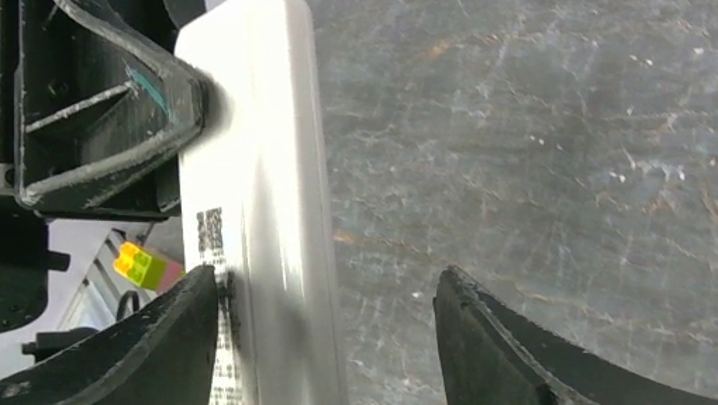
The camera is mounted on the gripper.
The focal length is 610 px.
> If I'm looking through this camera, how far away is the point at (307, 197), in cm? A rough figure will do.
15 cm
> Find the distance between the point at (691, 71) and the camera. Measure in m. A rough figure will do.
0.35 m
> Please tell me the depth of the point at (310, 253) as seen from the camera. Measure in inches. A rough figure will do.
6 in
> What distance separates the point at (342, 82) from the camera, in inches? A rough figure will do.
22 in
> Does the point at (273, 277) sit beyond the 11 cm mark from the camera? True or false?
True
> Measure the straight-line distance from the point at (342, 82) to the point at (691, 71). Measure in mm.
290 mm
